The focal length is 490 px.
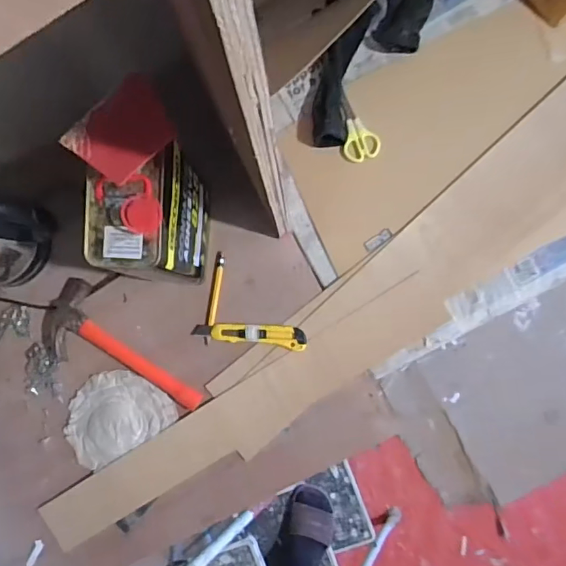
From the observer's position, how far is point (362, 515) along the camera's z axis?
1282 mm

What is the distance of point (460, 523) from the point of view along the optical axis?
56.76 inches

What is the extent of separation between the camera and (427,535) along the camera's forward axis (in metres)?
1.45

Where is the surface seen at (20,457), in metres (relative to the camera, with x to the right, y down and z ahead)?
(-0.422, 0.281, 0.739)

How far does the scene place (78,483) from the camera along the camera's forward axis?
724mm

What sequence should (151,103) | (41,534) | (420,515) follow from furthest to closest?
1. (420,515)
2. (41,534)
3. (151,103)

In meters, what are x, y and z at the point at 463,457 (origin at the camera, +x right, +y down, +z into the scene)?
(0.535, 0.523, 1.450)

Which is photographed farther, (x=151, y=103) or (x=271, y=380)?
(x=271, y=380)

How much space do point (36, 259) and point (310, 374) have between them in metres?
0.47

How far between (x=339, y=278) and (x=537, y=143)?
0.33m

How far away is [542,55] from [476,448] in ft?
3.92

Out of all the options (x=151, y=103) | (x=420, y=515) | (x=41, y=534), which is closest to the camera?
(x=151, y=103)

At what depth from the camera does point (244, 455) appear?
0.72 m

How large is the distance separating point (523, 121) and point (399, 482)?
1.12 m

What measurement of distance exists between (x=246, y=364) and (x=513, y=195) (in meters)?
0.44

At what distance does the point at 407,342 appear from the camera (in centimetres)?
73.0

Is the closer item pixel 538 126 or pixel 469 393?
pixel 538 126

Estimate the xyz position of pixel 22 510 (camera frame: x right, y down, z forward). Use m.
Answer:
(-0.416, 0.363, 0.726)

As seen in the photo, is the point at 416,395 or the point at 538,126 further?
the point at 416,395

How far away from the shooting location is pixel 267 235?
749mm

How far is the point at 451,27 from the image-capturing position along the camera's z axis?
0.78m

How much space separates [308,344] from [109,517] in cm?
41.5

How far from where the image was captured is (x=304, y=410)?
28.78 inches
